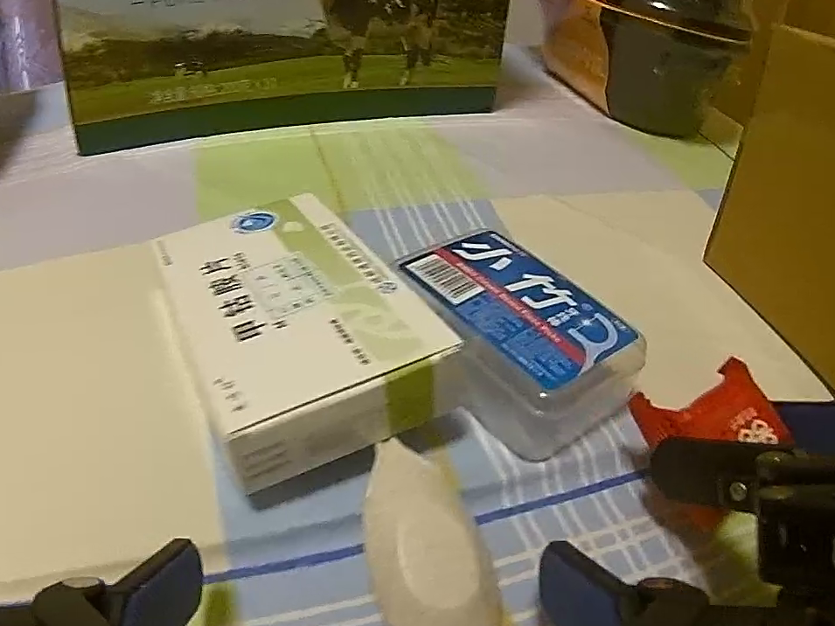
How far does the white-and-green carton at column 314, row 358 lie from the point of view of this shot, in centimeters?
18.1
the white-and-green carton at column 314, row 358 how wide
Answer in centimeters.
6.8
Guess how far the red packet at column 736, row 413 is from the lens. Answer in centimeters.
17.6
